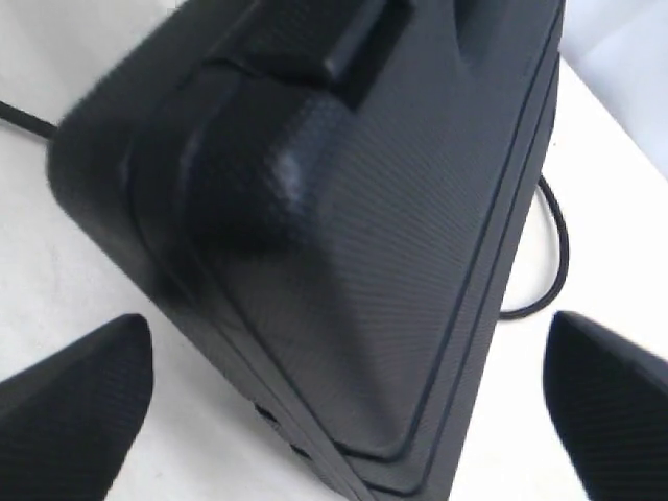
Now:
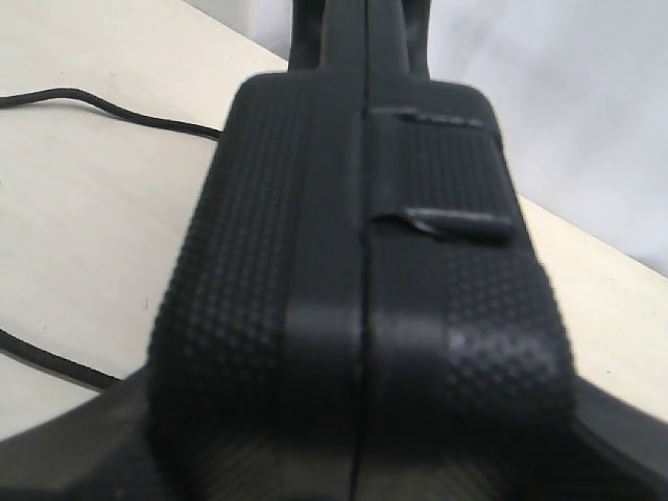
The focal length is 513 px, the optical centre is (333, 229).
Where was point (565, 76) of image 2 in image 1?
out of view
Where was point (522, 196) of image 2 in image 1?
[653, 164]
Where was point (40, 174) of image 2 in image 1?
out of view
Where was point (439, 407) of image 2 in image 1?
on the gripper
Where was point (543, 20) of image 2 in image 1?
out of view
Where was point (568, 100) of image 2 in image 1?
out of view
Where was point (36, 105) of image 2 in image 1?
out of view
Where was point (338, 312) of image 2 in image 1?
moved
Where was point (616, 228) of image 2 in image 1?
out of view
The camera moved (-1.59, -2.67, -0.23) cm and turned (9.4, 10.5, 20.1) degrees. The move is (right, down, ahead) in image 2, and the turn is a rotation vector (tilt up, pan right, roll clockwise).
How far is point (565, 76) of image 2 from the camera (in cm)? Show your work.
In image 1: out of view, so can't triangulate
Depth ≈ 44.4 cm
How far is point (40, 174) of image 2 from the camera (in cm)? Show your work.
In image 1: out of view, so can't triangulate
Depth ≈ 32.7 cm
